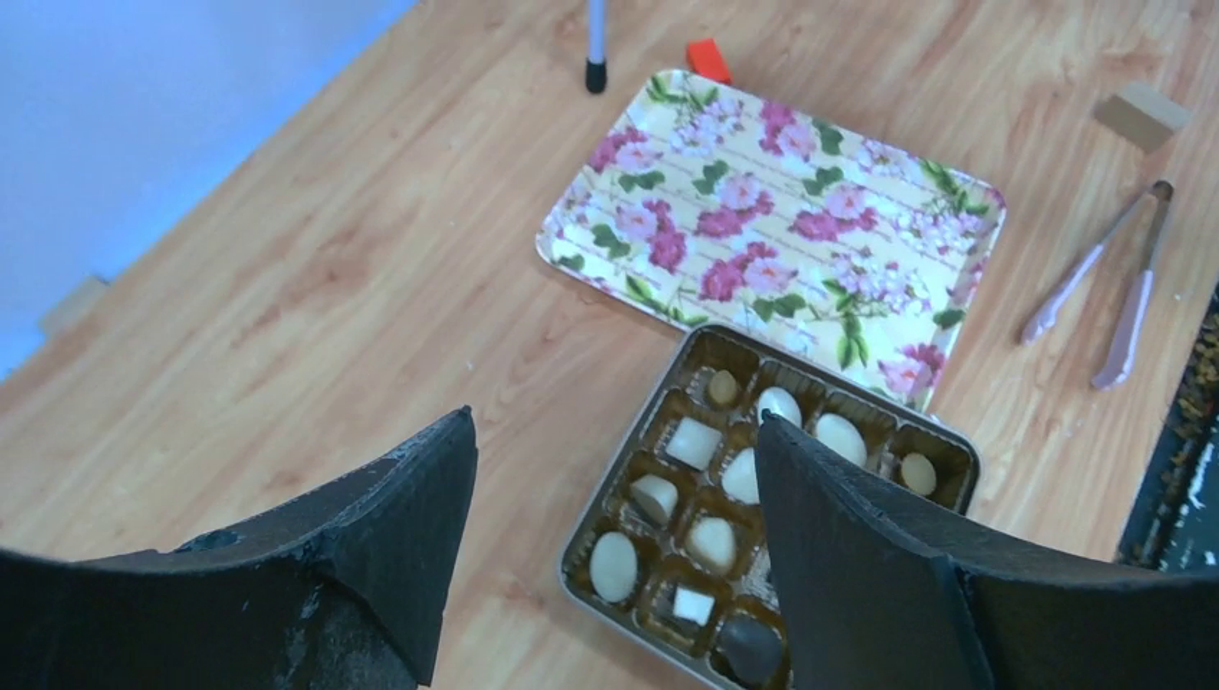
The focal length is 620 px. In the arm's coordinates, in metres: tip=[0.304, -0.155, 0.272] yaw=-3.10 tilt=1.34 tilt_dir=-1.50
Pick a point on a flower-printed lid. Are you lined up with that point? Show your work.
Flower-printed lid: at (776, 237)
Spot straight below the gripper: (656, 554)
Gap right in the image ≈ 0.092 m
Gap up in the image ≈ 0.228 m
Image right, in the arm's axes = (cos(yaw), sin(yaw)) = (cos(-3.10), sin(-3.10)) = (-0.999, -0.042)
Image up, in the arm's axes = (-sin(yaw), cos(yaw)) = (0.042, -0.999)
Move = gap right × image right + gap up × image up = 0.092 × (-0.999, -0.042) + 0.228 × (0.042, -0.999) = (-0.082, -0.232) m
New position = tip + move = (0.304, -0.155) + (-0.082, -0.232) = (0.222, -0.387) m
Length of the move = √((-0.082)² + (-0.232)²) = 0.246 m
Lined up (within 0.02 m)? 0.246 ≥ 0.02, so no
